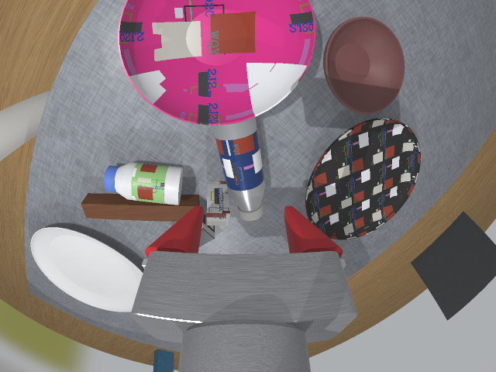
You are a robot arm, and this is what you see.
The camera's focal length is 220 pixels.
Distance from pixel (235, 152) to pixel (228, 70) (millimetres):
81
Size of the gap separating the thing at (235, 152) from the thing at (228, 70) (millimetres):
9
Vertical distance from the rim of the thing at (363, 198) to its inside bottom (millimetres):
17
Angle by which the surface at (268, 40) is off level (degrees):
41
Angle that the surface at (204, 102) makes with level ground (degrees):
52
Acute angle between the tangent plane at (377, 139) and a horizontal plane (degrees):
0
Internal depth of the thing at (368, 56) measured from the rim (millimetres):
32
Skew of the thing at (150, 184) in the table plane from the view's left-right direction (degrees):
12
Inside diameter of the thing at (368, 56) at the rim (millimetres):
100
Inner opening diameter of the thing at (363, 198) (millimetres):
201
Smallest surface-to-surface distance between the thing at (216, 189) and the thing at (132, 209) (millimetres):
11
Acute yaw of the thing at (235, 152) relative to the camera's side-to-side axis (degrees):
81
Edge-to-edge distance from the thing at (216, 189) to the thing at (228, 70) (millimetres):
87
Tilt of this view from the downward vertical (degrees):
34
